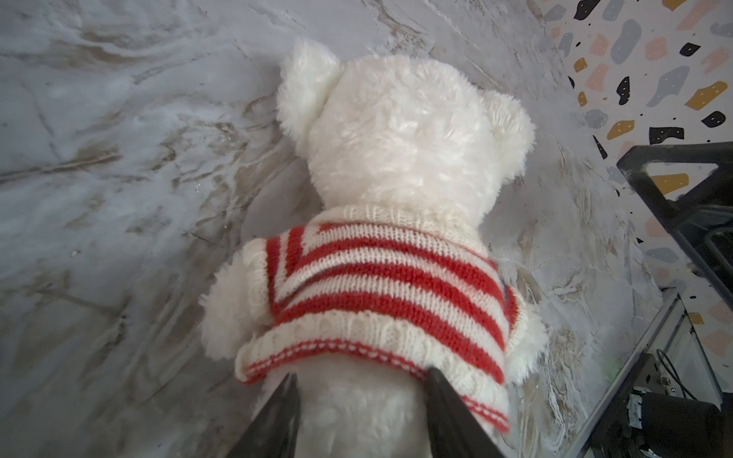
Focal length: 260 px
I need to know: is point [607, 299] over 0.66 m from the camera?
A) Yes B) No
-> B
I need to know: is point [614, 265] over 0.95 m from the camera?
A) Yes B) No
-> B
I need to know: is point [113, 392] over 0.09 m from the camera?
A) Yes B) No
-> A
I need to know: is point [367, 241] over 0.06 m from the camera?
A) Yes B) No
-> A
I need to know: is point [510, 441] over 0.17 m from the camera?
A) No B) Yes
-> B
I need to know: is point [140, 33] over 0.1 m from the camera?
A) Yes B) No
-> A
